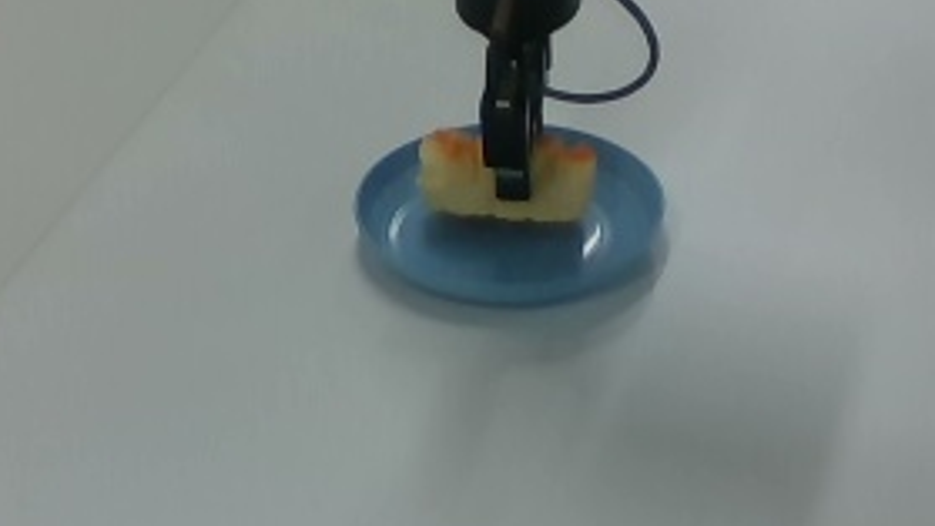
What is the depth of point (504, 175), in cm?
125.3
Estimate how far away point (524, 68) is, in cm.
119.3
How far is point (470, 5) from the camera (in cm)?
118.2
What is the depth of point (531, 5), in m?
1.166
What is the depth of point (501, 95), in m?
1.184
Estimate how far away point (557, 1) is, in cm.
117.1
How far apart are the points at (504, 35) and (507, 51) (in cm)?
1.2
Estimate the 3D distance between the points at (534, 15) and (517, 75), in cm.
4.2
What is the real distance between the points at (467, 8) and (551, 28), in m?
0.050
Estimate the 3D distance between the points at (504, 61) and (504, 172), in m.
0.081
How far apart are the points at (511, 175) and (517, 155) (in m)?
0.039
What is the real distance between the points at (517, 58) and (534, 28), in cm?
2.2
